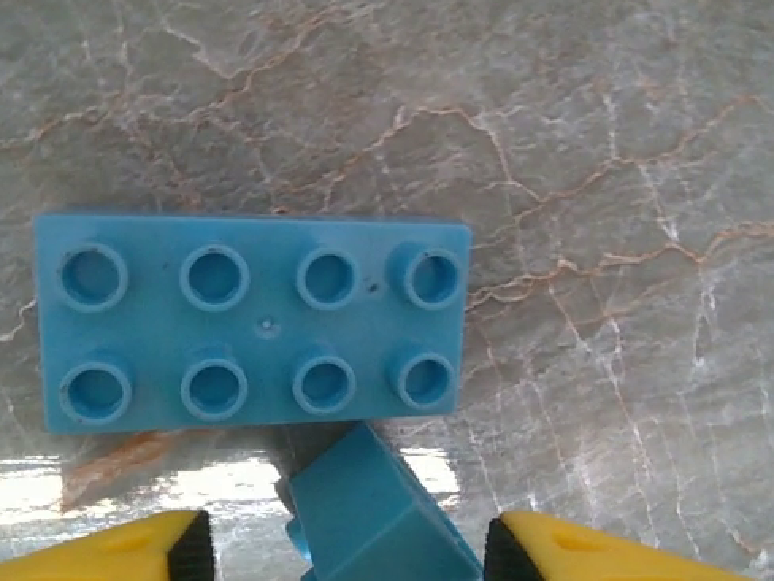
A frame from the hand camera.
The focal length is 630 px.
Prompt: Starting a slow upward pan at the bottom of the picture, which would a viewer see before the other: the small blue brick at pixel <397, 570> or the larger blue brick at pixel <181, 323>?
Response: The small blue brick.

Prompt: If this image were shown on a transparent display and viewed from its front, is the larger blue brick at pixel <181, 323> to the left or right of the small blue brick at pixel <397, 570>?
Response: Left.

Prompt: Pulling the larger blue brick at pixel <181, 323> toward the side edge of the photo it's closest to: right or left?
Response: Left.

